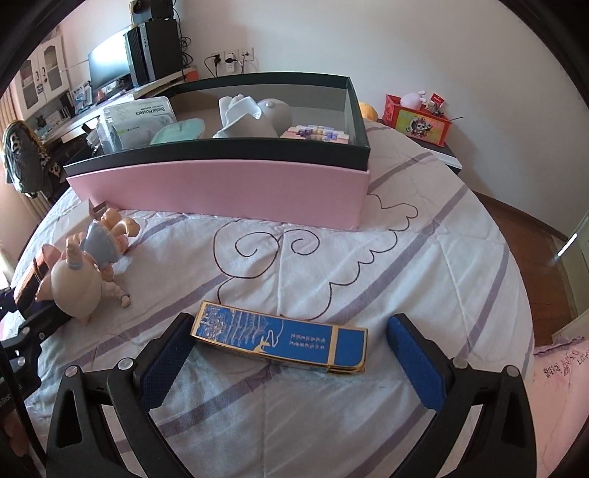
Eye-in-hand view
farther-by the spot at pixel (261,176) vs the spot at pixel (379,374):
3.2 cm
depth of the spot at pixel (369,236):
13.8 cm
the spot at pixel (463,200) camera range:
16.1 cm
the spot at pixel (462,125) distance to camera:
90.8 cm
